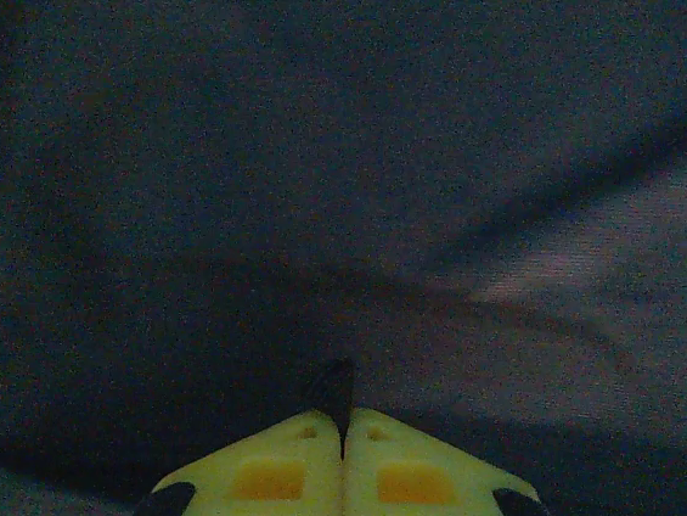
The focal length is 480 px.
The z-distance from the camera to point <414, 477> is 7 cm.
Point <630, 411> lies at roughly 11 cm from the camera.
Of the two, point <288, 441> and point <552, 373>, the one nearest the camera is point <288, 441>.
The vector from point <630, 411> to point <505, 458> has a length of 3 cm.
